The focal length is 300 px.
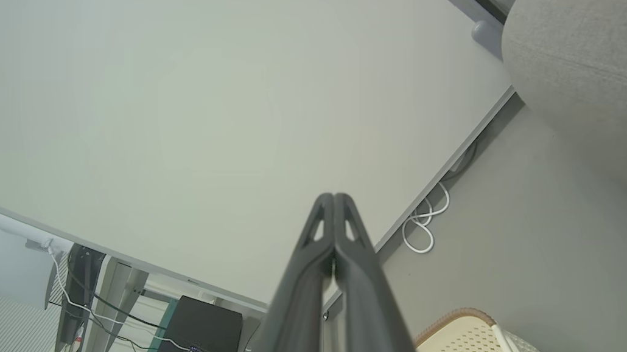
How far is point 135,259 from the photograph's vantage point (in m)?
0.885

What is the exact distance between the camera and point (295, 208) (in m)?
0.806

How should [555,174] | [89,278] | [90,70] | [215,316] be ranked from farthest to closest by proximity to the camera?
1. [215,316]
2. [89,278]
3. [90,70]
4. [555,174]

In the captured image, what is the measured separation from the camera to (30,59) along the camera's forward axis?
624mm

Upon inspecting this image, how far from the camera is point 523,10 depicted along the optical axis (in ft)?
1.026

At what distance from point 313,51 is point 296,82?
7.2 cm

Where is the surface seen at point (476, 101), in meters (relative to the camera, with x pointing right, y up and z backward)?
(0.382, 0.175, -0.673)

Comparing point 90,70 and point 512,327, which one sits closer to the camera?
point 512,327

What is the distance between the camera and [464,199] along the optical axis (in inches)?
29.24

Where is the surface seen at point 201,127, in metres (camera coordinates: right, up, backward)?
(-0.253, 0.109, -0.699)

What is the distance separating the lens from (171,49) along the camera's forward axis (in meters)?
0.620

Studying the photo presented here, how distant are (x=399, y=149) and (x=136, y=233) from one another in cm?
74.0

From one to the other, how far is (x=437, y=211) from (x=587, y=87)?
0.626 m

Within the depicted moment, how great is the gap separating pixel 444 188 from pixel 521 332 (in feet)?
1.394

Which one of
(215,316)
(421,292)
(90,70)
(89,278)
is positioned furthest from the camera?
(215,316)

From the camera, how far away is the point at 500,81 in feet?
2.132

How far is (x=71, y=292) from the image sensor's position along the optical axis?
3.325 ft

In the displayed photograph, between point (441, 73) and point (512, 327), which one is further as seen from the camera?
point (441, 73)

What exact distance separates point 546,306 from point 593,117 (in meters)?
0.384

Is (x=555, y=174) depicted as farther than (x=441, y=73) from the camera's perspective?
No

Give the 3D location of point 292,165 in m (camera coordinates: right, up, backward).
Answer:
(-0.051, 0.025, -0.747)

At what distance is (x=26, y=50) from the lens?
61.4cm

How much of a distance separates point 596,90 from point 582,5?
0.251ft
